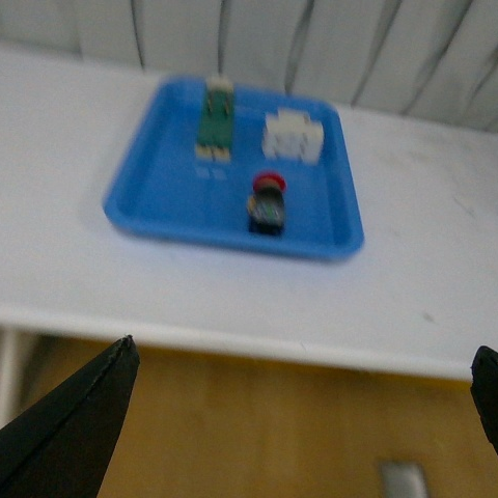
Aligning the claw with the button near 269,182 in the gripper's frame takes 0.001 meters to the right and 0.091 meters down.
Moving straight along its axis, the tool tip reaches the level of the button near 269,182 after 0.363 meters.
